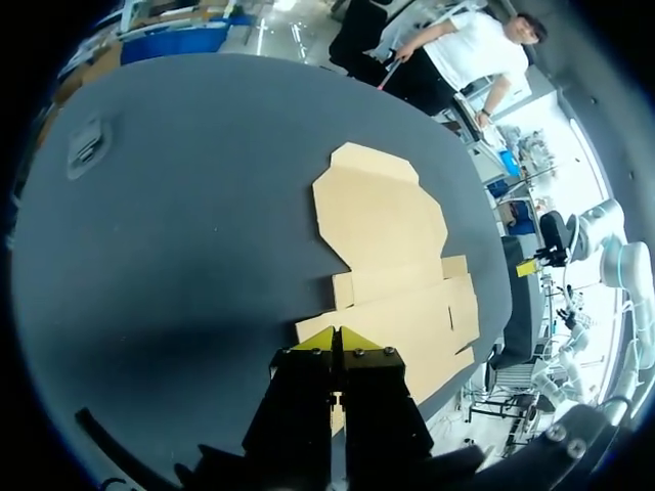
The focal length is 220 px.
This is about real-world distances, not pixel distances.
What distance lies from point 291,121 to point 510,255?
1183 mm

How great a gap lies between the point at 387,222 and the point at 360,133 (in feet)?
0.54

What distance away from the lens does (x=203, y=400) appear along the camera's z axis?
13.4 centimetres

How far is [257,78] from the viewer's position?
0.25 m

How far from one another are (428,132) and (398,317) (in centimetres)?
49.3

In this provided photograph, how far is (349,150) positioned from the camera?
11.44 inches

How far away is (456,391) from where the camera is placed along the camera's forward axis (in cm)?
30.6

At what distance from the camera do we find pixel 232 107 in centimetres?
21.8

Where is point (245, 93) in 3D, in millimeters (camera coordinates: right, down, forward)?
(-135, -235, 232)

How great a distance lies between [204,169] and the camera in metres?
0.19

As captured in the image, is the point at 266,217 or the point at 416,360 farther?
the point at 416,360

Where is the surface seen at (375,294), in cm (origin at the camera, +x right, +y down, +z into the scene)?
(4.7, 5.1, 25.7)

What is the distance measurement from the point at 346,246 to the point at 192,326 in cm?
18.6

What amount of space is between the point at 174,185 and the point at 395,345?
32.0 cm

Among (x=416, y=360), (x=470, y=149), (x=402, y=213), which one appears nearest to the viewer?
(x=416, y=360)

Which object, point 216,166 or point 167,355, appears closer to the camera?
point 167,355

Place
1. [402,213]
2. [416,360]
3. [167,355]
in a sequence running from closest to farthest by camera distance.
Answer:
[167,355], [416,360], [402,213]

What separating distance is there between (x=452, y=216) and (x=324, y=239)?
323 millimetres

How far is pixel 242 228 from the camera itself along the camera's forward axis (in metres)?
0.20

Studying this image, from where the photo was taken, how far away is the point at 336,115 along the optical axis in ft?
1.02

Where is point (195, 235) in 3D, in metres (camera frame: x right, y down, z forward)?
(-0.132, -0.016, 0.172)

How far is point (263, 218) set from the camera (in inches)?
8.31
